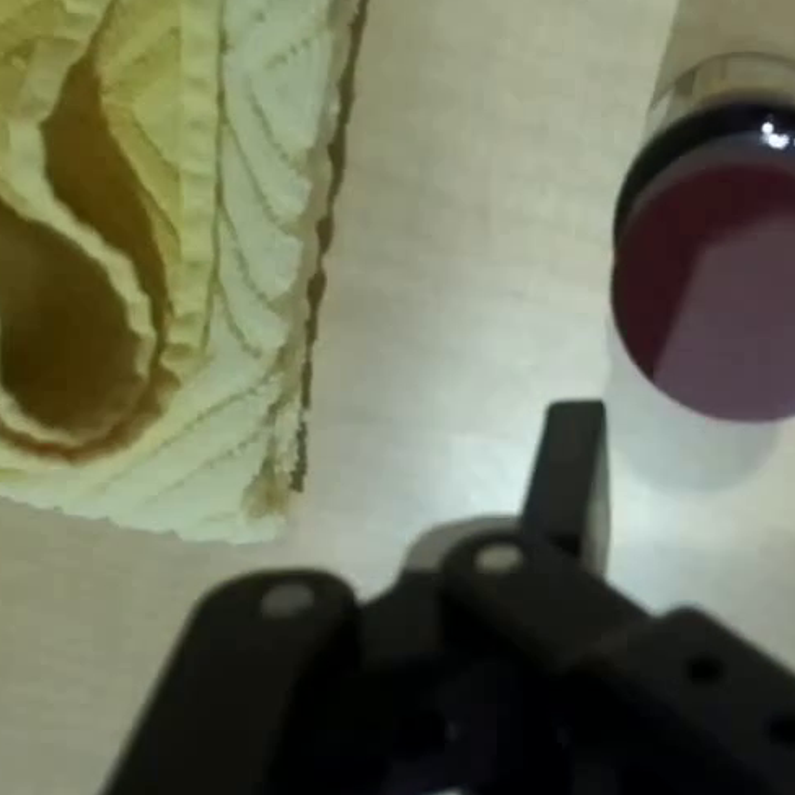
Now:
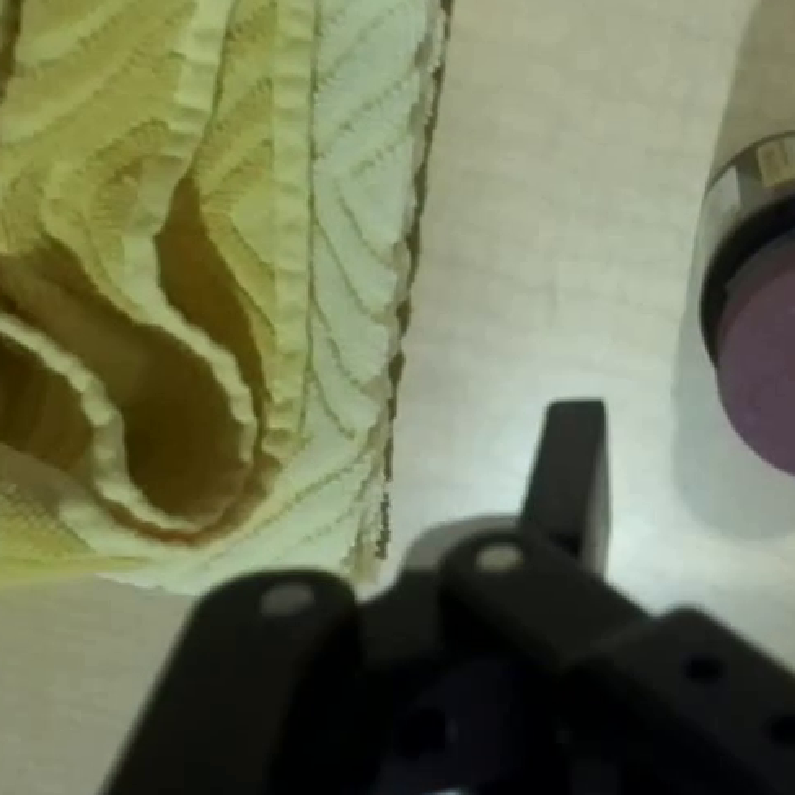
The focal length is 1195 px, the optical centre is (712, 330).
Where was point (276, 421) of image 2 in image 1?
[176, 334]
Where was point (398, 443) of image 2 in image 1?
[317, 370]
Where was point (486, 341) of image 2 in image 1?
[413, 263]
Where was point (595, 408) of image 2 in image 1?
on the gripper
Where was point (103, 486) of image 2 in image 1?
out of view
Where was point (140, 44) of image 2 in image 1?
out of view
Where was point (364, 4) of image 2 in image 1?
out of view
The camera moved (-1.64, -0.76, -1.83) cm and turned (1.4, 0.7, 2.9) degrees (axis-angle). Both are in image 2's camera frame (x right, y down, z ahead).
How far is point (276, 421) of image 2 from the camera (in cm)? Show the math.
Same point in image 1: (176, 334)
Lens distortion: small
Without the rotation = (176, 334) rotated by (-1.4, -0.7, -2.9) degrees = (160, 391)
Disparity in x = 160 - 276 = -116 px
Pixels from centre = 160 - 712 = -552 px
Depth = (focal length * move right - pixels from centre * move ahead) / disparity = (1195 * (-1.64) - (-552) * (-1.83)) / (-116) = (-1959.8 - 1010.16) / (-116) = -2969.96 / (-116) = 25.6 cm
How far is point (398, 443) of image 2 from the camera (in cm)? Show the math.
Same point in image 1: (317, 370)
Lens distortion: small
Without the rotation = (317, 370) rotated by (-1.4, -0.7, -2.9) degrees = (303, 420)
Disparity in x = 303 - 398 = -95 px
Pixels from centre = 303 - 712 = -409 px
Depth = (focal length * move right - pixels from centre * move ahead) / disparity = (1195 * (-1.64) - (-409) * (-1.83)) / (-95) = (-1959.8 - 748.47) / (-95) = -2708.27 / (-95) = 28.5 cm
